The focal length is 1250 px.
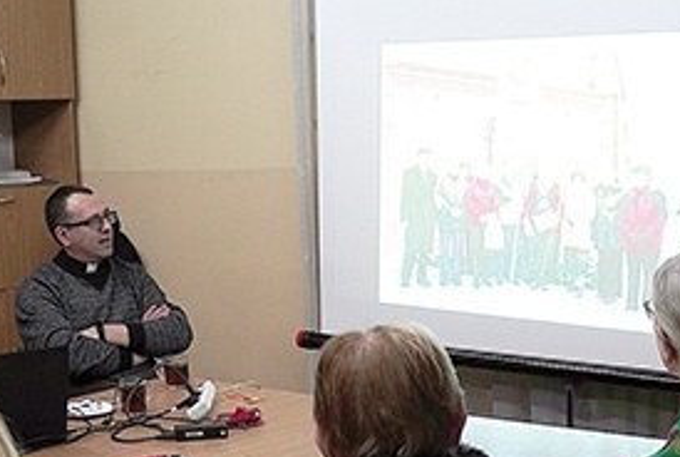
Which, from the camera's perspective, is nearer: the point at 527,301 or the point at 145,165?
the point at 527,301

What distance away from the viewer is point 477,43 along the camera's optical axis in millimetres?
3873

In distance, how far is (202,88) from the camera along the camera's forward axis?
491cm

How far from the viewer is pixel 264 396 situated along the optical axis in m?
3.35

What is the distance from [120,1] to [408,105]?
1659 mm

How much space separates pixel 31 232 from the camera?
511 centimetres

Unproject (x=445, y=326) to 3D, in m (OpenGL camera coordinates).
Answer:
(0.33, -0.31, -4.01)

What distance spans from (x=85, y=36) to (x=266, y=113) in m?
1.08

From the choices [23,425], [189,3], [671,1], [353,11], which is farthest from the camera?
[189,3]

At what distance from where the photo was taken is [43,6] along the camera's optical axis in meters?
5.17

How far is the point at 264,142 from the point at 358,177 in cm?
65

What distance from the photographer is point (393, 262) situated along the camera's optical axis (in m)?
4.15

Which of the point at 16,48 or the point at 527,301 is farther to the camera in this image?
the point at 16,48

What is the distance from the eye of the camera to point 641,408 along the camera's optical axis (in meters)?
3.79

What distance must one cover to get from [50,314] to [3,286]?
121 cm

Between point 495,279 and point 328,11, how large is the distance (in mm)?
1068

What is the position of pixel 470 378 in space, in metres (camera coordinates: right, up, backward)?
(0.42, -0.49, -4.10)

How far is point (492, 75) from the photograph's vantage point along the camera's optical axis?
3.84 m

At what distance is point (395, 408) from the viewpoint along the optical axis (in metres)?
1.64

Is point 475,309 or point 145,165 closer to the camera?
point 475,309

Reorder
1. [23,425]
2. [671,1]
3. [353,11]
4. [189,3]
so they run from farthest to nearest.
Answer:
[189,3]
[353,11]
[671,1]
[23,425]

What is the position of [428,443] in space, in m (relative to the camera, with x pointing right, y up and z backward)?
(0.12, -0.28, -1.66)

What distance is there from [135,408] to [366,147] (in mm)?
1385
